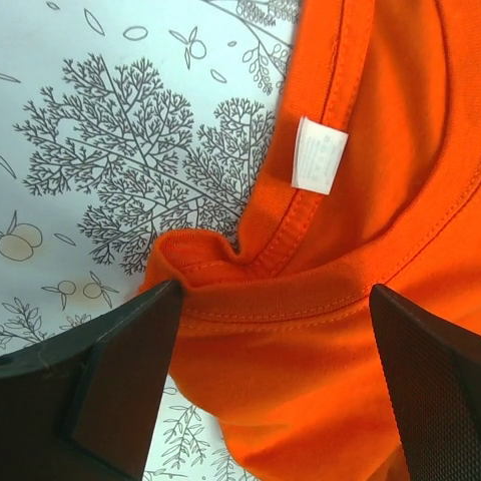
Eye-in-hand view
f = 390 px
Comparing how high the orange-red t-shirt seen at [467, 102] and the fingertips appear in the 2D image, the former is higher.
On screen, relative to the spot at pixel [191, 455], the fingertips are higher.
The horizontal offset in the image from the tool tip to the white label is 1.8 centimetres right.
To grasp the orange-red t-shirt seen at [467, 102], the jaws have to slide right.
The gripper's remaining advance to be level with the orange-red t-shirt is 4.9 centimetres.
